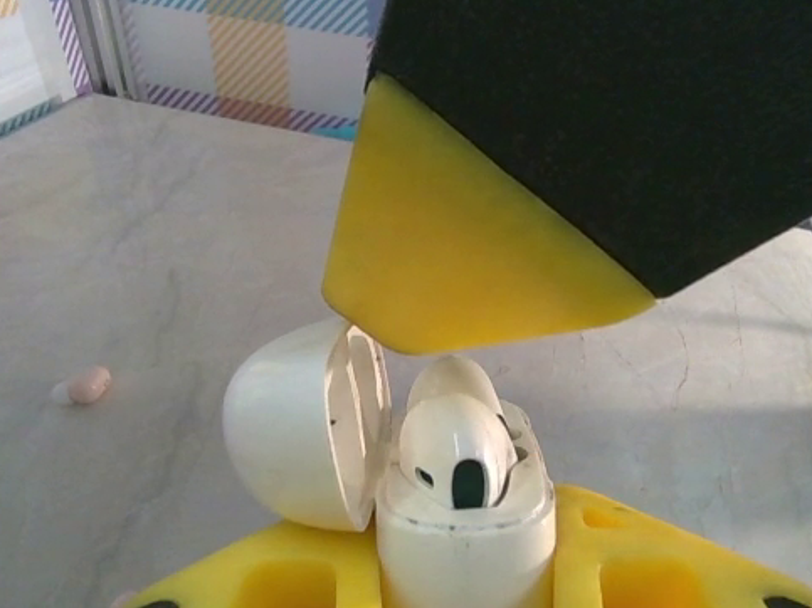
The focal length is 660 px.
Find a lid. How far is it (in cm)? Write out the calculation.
Location: (306, 408)
Edge pixels: (307, 326), (307, 524)
Size in pixels = 524 - 326 = 198 px
True size ~ 2.2 cm
Distance = focal length * true size / size in pixels = 660 * 2.2 / 198 = 7.3 cm
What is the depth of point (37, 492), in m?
0.304
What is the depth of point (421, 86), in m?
0.057
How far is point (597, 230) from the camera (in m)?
0.061
